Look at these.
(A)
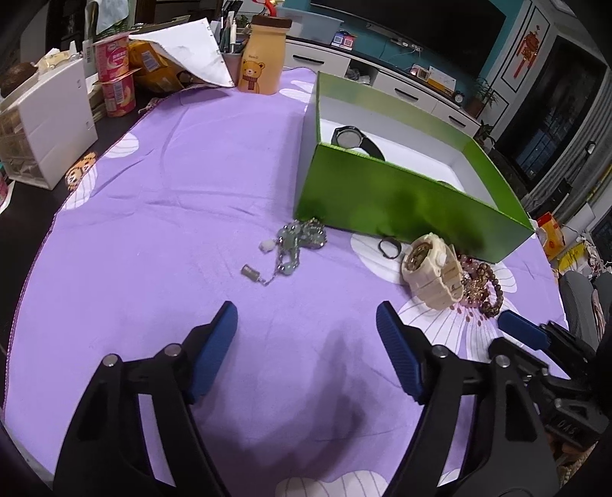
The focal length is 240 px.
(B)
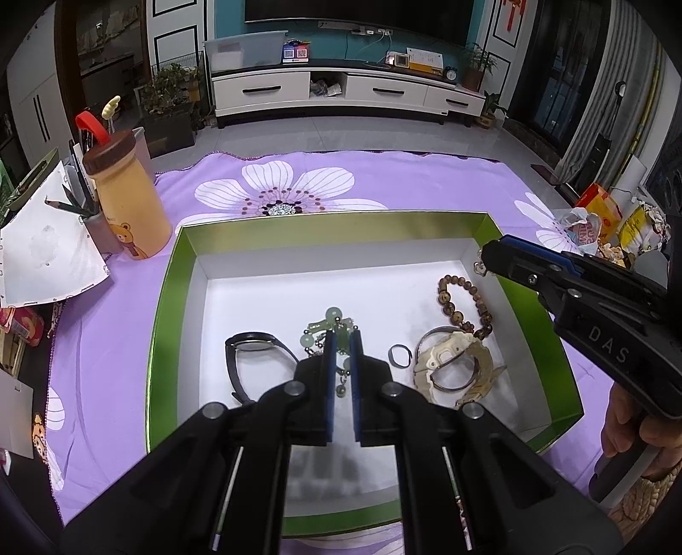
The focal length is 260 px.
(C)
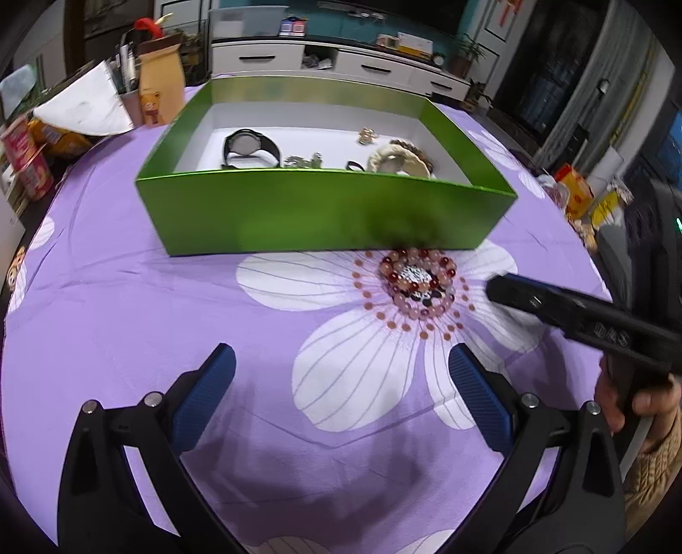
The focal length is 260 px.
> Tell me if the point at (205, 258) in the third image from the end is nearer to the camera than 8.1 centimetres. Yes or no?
no
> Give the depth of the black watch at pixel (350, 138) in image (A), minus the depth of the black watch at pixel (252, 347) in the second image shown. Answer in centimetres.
7.2 centimetres
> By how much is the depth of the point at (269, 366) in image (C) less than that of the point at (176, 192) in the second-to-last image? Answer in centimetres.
16.7 centimetres
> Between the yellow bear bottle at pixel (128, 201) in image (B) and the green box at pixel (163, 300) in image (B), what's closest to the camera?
the green box
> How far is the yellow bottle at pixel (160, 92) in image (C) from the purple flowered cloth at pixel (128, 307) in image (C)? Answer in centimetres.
29.7 centimetres
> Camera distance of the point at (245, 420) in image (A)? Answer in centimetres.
10.0 centimetres
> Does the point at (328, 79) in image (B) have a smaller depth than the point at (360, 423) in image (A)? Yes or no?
no
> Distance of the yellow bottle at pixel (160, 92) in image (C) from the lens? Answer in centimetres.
22.7 centimetres
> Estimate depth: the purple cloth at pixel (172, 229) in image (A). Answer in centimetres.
15.4 centimetres
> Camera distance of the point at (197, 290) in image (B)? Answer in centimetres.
20.0 centimetres
